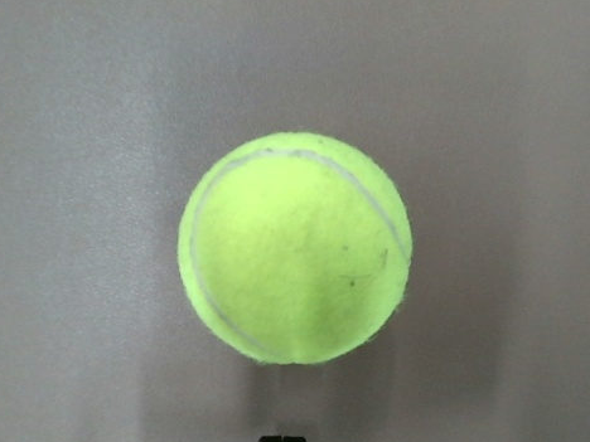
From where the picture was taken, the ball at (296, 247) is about 12.1 cm away.
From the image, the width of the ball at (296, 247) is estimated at 6.6 cm.
